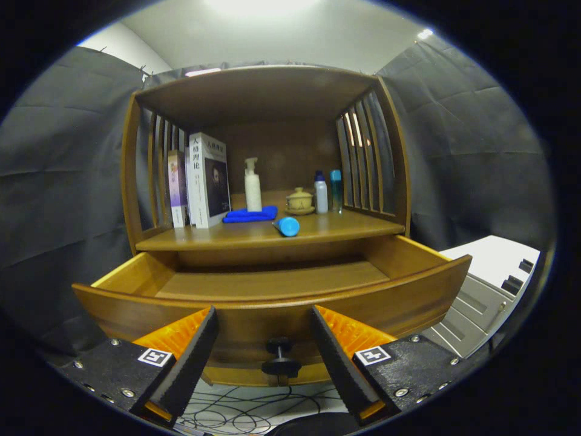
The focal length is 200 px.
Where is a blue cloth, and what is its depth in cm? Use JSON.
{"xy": [239, 215], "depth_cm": 52.1}
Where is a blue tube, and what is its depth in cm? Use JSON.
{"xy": [288, 224], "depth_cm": 32.6}
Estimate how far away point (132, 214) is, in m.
0.322
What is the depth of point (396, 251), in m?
0.312
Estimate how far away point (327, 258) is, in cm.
48.4
